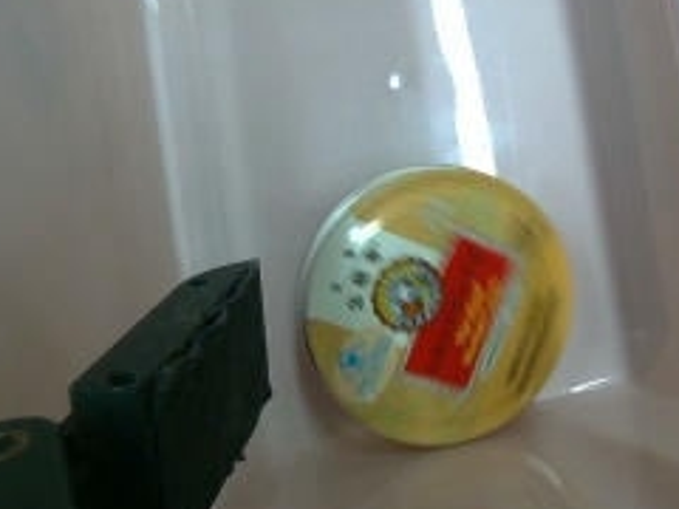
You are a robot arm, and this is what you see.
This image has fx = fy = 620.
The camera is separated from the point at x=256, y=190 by one hundred eighty-five millimetres.
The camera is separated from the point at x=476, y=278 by one hundred sixty millimetres.
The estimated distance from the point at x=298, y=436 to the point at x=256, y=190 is seventy-three millimetres.
